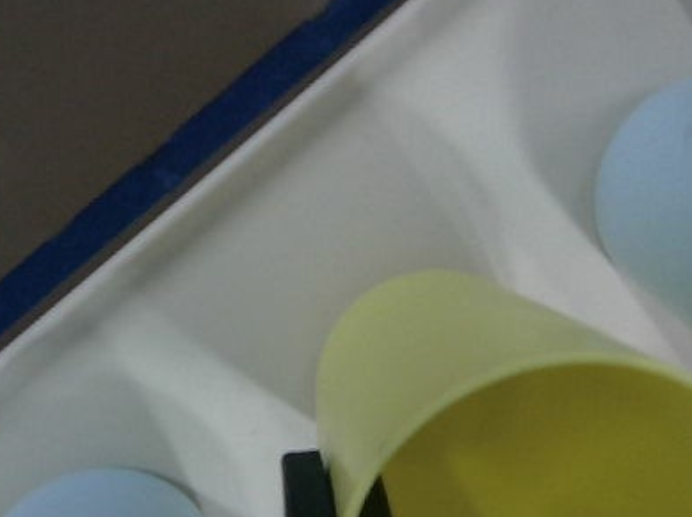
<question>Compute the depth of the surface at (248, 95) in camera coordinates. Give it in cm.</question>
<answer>18.7 cm</answer>
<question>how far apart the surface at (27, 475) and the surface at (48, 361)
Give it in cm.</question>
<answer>3.0 cm</answer>
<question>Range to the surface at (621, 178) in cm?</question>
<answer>19.7 cm</answer>
